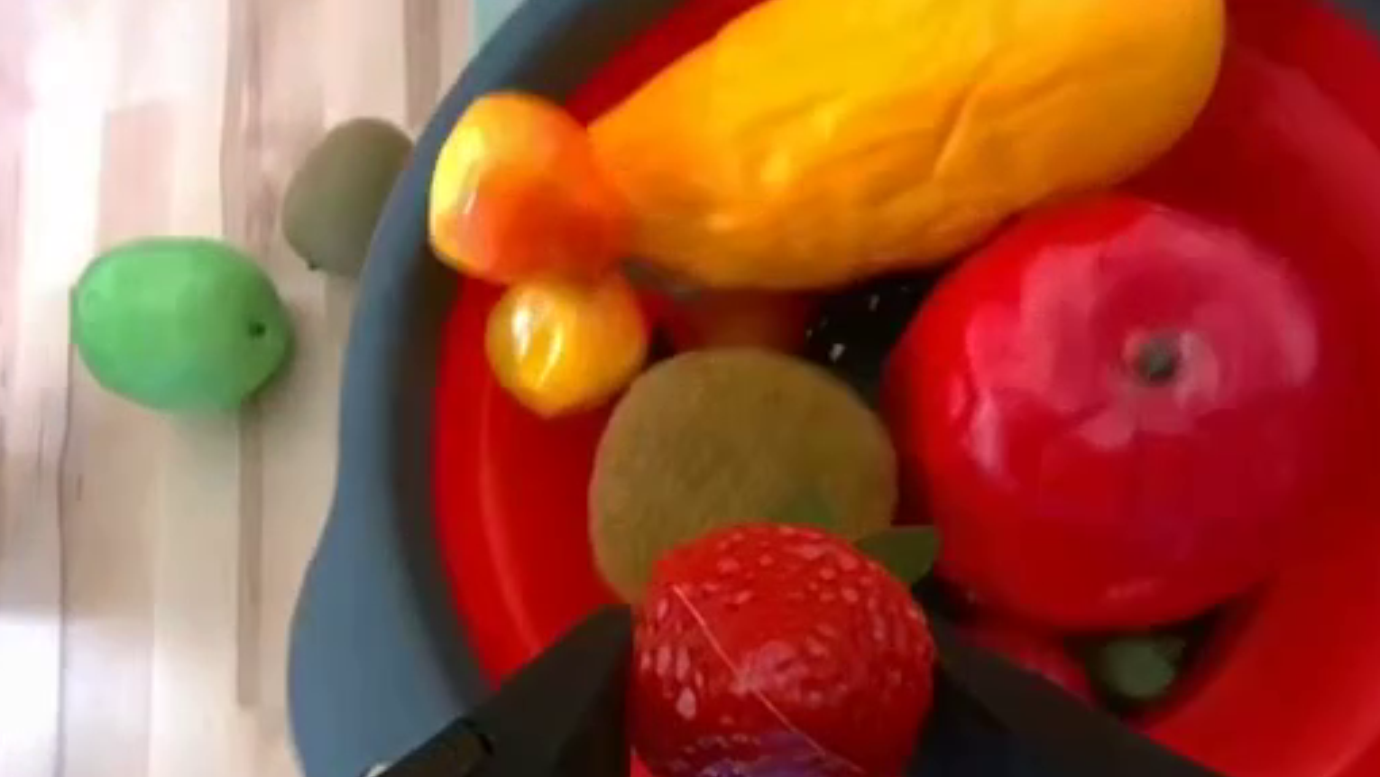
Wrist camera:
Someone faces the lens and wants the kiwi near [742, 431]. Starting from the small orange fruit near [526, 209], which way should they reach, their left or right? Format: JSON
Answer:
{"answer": "left"}
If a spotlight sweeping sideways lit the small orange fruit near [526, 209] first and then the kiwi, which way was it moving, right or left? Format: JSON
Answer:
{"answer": "right"}
